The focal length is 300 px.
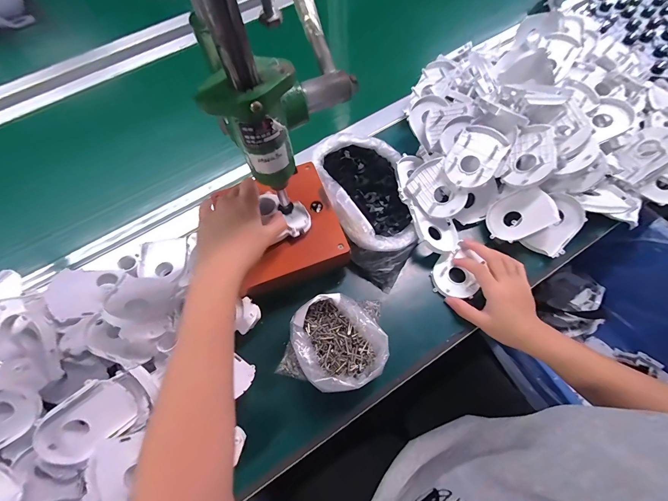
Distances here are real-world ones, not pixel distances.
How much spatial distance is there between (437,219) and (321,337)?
23.6 centimetres

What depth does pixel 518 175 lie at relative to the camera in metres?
0.400

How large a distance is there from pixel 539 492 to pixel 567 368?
0.579 feet

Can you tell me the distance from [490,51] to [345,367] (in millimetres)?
620

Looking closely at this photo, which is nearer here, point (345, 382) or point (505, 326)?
point (345, 382)

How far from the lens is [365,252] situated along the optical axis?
40.6 cm

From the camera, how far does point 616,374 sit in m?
0.342

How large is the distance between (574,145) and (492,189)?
0.344 feet

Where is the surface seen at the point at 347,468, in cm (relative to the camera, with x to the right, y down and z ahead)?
(2.2, 37.0, 51.1)

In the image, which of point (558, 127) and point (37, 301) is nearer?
point (37, 301)

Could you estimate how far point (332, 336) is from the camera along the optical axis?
1.192ft

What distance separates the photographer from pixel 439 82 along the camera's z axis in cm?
49.1

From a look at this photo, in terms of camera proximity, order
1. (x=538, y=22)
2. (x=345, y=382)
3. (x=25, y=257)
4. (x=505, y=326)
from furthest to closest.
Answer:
(x=25, y=257), (x=538, y=22), (x=505, y=326), (x=345, y=382)

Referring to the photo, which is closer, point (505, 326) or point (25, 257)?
point (505, 326)

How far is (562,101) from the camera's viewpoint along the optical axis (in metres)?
0.395

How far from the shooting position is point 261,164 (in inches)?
10.65

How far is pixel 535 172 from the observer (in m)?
0.382

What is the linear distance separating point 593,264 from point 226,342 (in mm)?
833

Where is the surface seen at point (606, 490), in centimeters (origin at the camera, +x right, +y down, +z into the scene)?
(18.9, 16.7, 21.0)

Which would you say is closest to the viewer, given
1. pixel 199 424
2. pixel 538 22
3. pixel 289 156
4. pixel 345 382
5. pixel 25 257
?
pixel 199 424

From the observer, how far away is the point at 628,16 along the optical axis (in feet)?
1.999

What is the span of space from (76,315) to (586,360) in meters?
0.598

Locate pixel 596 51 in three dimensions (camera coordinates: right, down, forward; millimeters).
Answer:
(452, -343, 519)
